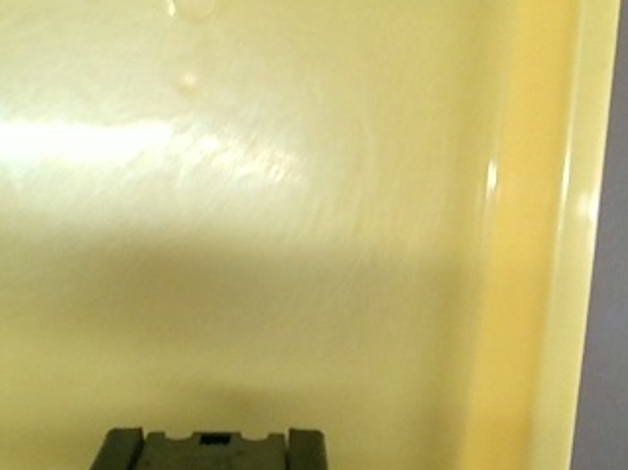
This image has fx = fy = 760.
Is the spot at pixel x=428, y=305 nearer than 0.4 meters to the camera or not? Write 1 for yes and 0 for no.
1
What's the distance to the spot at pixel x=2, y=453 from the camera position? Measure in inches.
9.4 inches
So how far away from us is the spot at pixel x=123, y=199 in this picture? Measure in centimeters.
24.3 centimeters
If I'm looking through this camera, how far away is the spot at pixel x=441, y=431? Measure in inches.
10.5 inches
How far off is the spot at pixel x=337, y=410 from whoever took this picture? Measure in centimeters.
26.0 centimeters
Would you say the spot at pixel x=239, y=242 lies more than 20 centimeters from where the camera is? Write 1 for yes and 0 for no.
1
